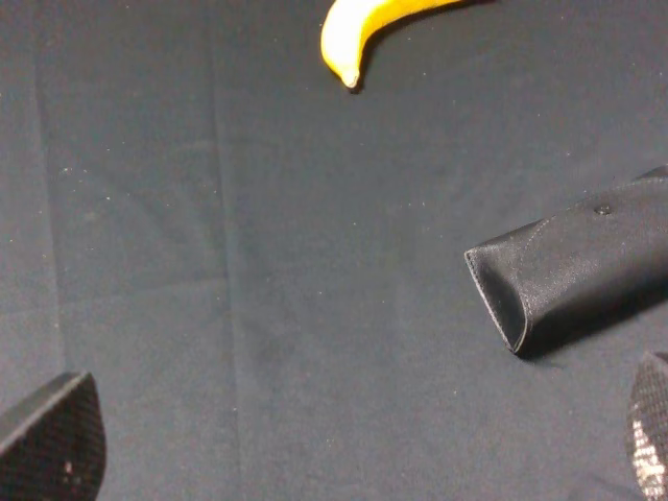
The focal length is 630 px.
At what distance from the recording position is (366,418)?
0.350 metres

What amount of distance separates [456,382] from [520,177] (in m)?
0.155

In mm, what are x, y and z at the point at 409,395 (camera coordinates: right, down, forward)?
(43, 83, 356)

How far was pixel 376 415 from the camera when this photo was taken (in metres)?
0.350

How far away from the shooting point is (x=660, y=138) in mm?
449

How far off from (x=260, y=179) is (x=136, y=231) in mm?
89

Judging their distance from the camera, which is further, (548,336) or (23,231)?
(23,231)

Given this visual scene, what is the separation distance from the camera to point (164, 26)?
51.4 centimetres

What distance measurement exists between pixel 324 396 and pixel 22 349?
17.8 cm

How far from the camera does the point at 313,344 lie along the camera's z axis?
372 mm

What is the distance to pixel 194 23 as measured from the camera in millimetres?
516

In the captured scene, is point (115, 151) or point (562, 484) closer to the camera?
point (562, 484)

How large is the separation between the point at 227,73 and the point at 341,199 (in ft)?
0.480

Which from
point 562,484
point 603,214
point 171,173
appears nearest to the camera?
point 562,484

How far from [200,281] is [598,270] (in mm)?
233

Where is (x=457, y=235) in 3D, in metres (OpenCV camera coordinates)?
(0.080, -0.007, 0.410)

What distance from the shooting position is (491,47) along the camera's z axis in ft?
1.634

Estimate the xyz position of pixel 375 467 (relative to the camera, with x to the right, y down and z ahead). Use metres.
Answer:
(0.022, 0.116, 0.336)

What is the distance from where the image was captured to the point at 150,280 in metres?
0.395

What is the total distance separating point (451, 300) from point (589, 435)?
0.341 feet

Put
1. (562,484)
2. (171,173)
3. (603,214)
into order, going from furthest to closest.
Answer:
(171,173)
(603,214)
(562,484)

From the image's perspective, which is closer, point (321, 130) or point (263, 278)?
point (263, 278)

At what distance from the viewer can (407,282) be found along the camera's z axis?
0.393 metres
